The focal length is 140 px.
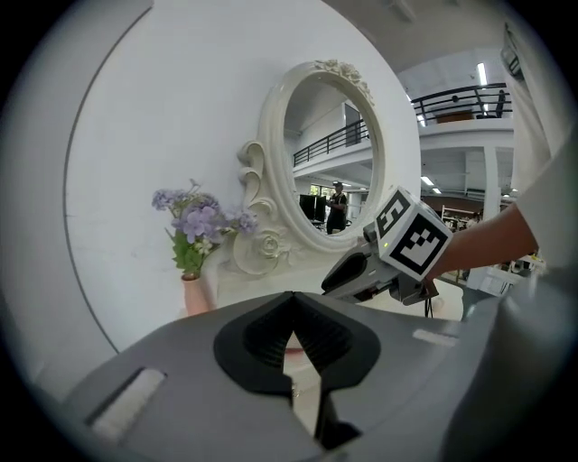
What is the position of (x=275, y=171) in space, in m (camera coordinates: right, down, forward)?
(-0.034, -0.127, 0.288)

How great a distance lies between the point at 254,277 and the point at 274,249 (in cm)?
9.0

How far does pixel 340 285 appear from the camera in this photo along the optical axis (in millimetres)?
187

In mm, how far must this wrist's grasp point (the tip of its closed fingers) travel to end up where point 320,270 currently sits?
318

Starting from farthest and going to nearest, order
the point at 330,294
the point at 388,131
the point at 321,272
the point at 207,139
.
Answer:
1. the point at 388,131
2. the point at 321,272
3. the point at 207,139
4. the point at 330,294

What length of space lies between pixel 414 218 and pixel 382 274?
0.076m

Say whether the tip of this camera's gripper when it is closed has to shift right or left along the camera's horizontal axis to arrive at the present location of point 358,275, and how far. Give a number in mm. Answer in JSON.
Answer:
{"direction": "right", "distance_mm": 85}

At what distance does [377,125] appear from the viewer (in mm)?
433

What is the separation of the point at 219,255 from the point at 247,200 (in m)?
0.140

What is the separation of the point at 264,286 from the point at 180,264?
0.615ft

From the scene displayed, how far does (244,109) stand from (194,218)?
0.929ft

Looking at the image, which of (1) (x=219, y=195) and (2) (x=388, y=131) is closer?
(1) (x=219, y=195)

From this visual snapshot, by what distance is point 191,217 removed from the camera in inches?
6.76

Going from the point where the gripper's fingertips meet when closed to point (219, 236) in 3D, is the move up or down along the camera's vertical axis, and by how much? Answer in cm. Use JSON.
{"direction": "up", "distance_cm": 4.2}

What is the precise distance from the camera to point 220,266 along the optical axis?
0.950 feet

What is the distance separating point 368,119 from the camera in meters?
0.442

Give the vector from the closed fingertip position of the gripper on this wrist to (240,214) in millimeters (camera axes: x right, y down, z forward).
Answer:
(-87, -76, 95)

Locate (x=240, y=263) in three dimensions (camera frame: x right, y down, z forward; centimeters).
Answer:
(-11.6, 7.8, 29.7)

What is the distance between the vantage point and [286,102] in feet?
0.855

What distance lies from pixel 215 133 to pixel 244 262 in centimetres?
30.5

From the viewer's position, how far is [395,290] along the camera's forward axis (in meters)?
0.153

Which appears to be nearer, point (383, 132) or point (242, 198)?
point (242, 198)

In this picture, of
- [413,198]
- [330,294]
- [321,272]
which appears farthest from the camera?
[321,272]

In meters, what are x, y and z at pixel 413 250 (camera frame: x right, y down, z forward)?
(0.119, 0.021, 0.106)

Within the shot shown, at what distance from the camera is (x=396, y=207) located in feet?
0.428

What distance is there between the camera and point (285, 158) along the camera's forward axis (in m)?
0.297
